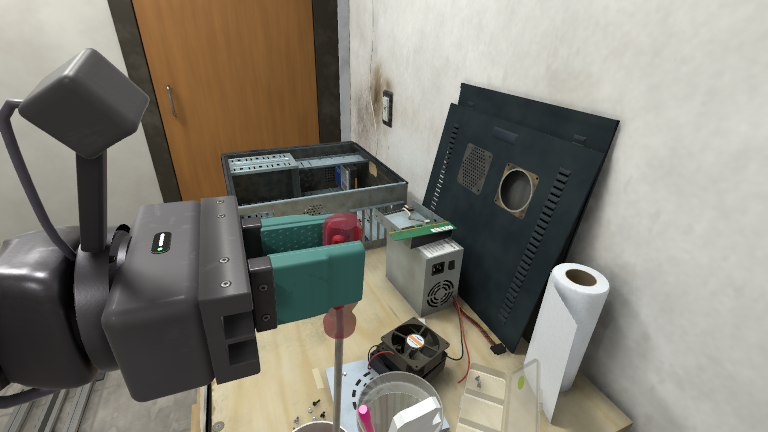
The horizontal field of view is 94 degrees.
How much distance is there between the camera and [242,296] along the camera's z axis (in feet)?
0.50

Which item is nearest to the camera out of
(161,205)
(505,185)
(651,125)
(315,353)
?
(161,205)

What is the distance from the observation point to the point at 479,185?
0.74m

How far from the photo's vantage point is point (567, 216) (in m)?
0.56

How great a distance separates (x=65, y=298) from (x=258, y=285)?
7.5 centimetres

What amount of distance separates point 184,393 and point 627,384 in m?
1.66

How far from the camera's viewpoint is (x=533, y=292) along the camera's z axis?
1.999ft

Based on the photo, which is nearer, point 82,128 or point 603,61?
point 82,128

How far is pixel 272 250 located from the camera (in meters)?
0.22

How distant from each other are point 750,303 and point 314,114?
6.846ft

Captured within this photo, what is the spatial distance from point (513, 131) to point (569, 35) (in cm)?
17.1

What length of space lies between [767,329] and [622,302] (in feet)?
0.52

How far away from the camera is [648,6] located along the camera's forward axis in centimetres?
43.9

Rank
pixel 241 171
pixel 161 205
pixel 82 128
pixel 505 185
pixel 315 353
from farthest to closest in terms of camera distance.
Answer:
pixel 241 171 > pixel 505 185 > pixel 315 353 > pixel 161 205 > pixel 82 128

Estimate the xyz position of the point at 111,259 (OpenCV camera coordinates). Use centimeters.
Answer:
(-11.8, 1.9, 15.8)

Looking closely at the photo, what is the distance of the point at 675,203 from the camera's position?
0.45m

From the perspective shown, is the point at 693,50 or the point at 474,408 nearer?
the point at 693,50

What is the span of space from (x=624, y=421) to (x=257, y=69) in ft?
6.80

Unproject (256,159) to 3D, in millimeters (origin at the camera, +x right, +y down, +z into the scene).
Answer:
(-382, -169, 1087)

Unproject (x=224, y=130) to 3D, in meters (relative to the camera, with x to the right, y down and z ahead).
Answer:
(-0.891, -0.478, 2.026)

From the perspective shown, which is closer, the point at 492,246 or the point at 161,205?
the point at 161,205

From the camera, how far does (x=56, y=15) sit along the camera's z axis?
1567 millimetres

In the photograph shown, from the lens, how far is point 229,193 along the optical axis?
2.652 feet
